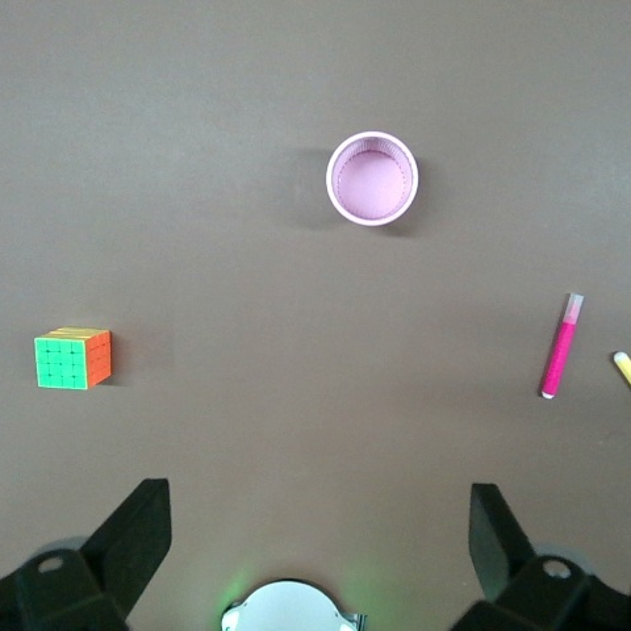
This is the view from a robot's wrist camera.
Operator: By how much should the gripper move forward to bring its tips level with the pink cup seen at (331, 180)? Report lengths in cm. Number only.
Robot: 36
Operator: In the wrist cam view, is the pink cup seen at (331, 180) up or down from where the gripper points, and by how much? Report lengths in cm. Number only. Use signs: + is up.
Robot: +17
